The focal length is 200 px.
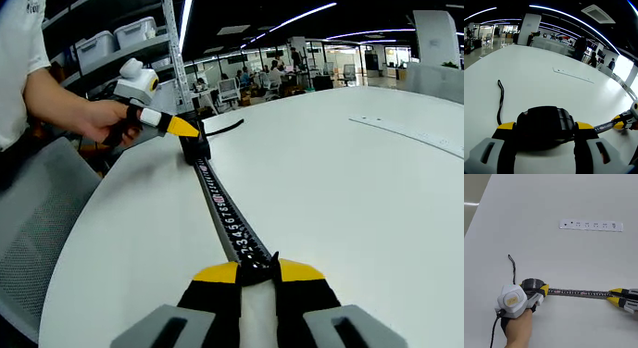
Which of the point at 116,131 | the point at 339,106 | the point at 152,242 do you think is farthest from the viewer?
the point at 339,106

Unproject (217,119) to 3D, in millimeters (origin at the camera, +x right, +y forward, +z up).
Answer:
(-52, 631, 178)

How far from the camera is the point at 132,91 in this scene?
0.895ft

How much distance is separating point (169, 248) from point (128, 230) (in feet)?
0.248

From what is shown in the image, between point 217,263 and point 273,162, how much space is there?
166 millimetres

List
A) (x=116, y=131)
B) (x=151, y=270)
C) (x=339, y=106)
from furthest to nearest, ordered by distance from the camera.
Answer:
(x=339, y=106) → (x=116, y=131) → (x=151, y=270)

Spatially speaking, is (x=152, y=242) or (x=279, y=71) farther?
(x=279, y=71)

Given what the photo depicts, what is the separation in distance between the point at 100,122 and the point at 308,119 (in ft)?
1.364

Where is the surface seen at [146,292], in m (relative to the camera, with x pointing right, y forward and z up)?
(-0.072, 0.127, -0.094)

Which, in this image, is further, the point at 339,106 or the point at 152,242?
the point at 339,106

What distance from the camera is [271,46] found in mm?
5025

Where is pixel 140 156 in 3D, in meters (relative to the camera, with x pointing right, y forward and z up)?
(-0.244, 0.485, 0.043)

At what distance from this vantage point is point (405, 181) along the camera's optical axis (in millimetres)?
147

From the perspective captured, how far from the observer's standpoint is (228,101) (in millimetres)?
4022

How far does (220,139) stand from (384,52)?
22.843 feet

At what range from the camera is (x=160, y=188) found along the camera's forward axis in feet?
0.931

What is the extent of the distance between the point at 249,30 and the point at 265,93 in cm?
198.0

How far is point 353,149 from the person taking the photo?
238 millimetres

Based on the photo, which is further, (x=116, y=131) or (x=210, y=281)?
(x=116, y=131)

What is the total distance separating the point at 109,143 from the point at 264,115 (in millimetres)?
392

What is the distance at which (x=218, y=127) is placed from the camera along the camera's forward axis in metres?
0.518

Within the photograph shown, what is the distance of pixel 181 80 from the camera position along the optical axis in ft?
3.318

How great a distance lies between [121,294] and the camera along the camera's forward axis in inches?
4.94
